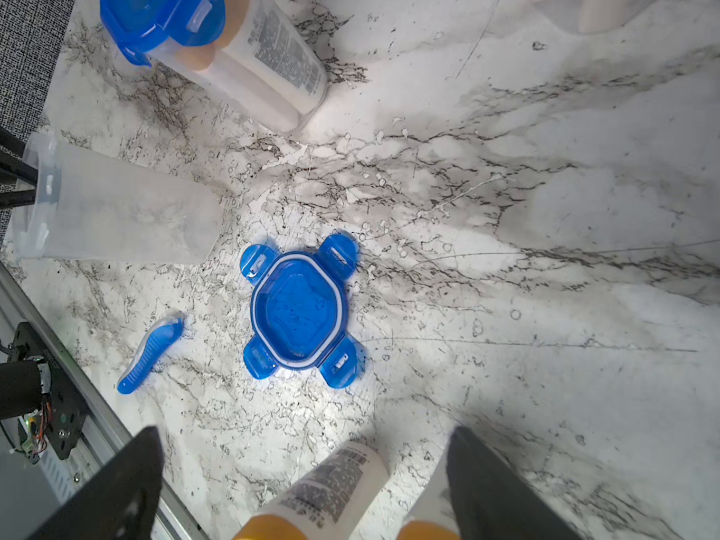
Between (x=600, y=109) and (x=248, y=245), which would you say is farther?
(x=248, y=245)

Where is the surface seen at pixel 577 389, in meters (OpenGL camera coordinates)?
(0.115, -0.059, -0.216)

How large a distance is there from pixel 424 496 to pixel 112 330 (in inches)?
14.90

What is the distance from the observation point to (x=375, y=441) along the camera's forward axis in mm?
255

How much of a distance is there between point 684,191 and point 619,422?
0.114 meters

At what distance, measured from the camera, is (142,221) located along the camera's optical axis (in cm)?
23.8

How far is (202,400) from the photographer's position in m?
0.316

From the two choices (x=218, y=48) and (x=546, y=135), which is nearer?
(x=218, y=48)

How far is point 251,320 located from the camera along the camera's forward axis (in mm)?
289

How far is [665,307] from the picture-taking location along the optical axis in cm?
20.6

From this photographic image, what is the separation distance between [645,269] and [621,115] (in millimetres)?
80

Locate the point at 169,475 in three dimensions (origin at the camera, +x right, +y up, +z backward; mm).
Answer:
(-183, -183, -324)

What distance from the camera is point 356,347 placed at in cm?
26.4

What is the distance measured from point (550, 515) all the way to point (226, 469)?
11.67 inches

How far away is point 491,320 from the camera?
23.4 centimetres

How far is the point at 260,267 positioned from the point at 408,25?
0.210m

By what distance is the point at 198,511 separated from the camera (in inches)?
12.10

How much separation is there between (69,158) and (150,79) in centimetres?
25.5

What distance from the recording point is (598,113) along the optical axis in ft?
0.725

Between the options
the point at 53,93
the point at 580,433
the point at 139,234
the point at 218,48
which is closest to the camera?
the point at 218,48

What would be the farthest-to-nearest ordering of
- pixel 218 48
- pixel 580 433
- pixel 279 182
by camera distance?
1. pixel 279 182
2. pixel 580 433
3. pixel 218 48

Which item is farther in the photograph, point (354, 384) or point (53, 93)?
point (53, 93)

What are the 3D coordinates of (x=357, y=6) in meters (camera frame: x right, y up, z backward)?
(-0.003, 0.203, -0.284)
